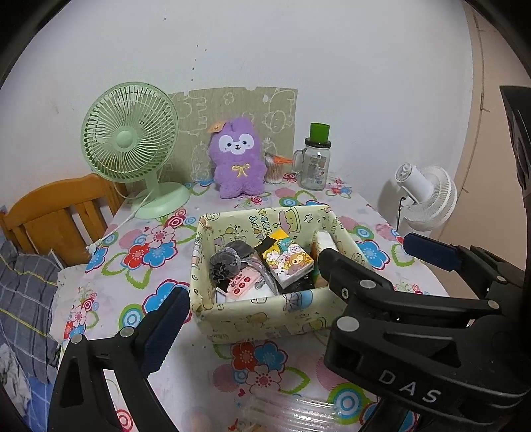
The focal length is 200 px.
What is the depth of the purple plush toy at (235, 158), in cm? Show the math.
Actual size ~ 12.1 cm
Opposite edges: (214, 163), (260, 153)
Size in the image = sqrt((260 - 214)**2 + (163 - 153)**2) = 47 px
Distance = focal length * actual size / size in the image = 200 * 12.1 / 47 = 51.5 cm
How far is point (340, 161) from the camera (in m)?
0.67
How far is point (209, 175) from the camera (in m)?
0.60
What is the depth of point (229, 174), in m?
0.48
